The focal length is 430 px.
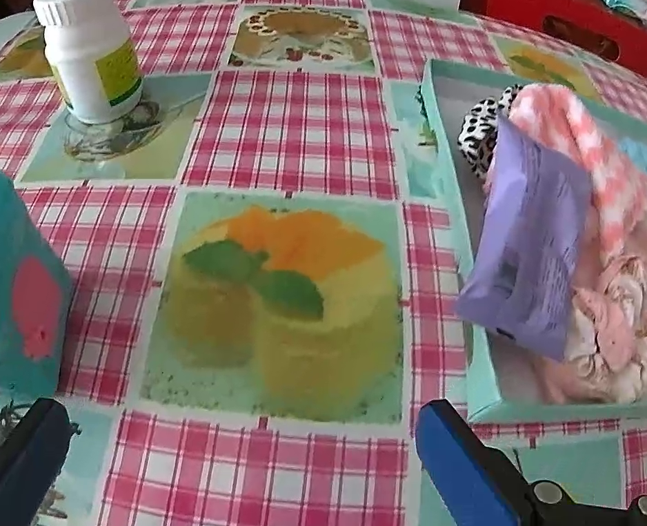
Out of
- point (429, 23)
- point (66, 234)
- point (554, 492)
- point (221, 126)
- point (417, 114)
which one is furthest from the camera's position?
point (429, 23)

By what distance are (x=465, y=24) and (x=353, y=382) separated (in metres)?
0.379

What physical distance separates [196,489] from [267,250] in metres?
0.115

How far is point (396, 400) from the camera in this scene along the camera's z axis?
0.173 metres

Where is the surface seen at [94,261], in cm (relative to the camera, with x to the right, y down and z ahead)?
(-11.7, -0.2, 19.5)

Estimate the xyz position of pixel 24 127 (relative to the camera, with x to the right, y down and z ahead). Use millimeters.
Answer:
(-218, -107, 248)

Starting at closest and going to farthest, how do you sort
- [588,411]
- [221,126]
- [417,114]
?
[588,411] → [221,126] → [417,114]

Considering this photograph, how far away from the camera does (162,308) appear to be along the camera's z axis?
0.610 ft

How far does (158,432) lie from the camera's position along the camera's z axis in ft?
0.511

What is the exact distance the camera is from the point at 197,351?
0.176 metres

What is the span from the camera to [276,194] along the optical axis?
22.6 centimetres

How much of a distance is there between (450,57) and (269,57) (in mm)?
158

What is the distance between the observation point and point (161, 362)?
0.172m

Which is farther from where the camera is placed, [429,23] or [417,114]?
[429,23]

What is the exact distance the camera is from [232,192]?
0.735ft

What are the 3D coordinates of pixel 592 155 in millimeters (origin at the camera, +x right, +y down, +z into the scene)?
(145, -56, 187)

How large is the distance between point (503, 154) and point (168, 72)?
25.2cm

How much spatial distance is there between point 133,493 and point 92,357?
6.6 centimetres

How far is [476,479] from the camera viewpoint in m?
0.078

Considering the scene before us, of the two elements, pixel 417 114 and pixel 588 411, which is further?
pixel 417 114

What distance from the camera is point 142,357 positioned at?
0.173m

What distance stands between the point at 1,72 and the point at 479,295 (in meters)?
0.430
